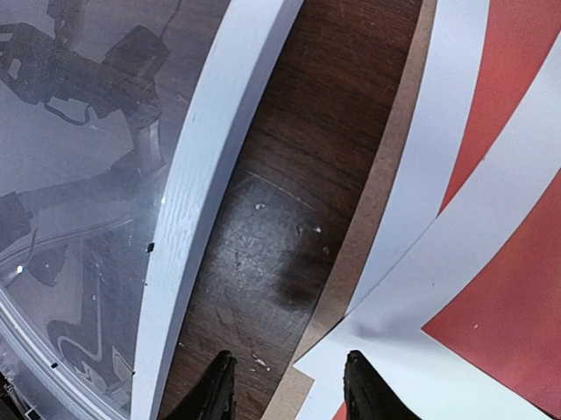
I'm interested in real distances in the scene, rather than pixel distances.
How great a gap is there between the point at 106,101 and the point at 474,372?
199 mm

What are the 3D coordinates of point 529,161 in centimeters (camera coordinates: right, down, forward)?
(7.7, -1.5, 7.1)

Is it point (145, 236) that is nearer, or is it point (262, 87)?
point (262, 87)

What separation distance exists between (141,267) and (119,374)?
0.12m

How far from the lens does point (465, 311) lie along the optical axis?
8.9 centimetres

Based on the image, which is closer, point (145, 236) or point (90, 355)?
point (145, 236)

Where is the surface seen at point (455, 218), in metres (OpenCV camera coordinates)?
(0.054, 0.003, 0.083)

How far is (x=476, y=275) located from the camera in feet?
0.28

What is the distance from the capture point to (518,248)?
0.08m

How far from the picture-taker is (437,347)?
9.6 cm

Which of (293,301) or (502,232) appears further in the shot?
(293,301)

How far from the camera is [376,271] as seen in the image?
96 millimetres

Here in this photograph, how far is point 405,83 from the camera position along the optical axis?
0.255 feet

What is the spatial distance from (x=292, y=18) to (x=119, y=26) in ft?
0.26

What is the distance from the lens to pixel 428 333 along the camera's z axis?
96mm

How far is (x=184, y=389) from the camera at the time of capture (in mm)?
152

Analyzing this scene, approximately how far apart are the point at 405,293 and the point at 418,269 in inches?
0.40

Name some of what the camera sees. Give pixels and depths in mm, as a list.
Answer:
- brown backing board [362, 227]: 93 mm
